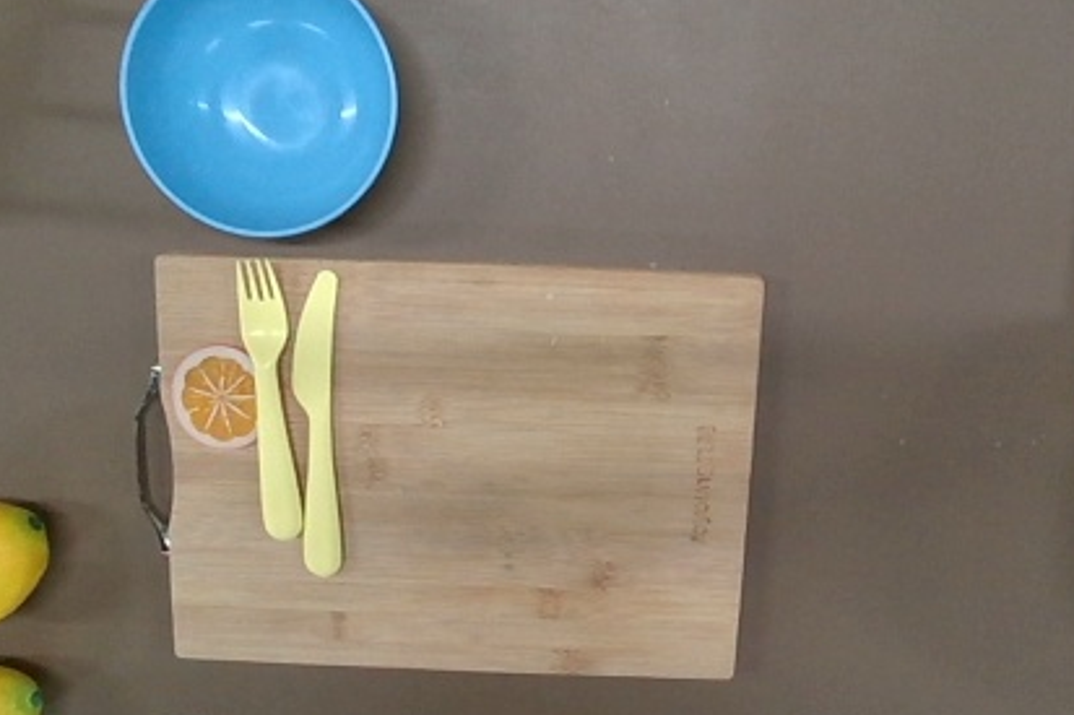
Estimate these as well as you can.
**If I poke the orange at (211, 393) on its right side, will it slide toward the centre of the photo?**
No

**If the camera panned left, would the orange at (211, 393)'s distance from the centre of the view grow?**
No

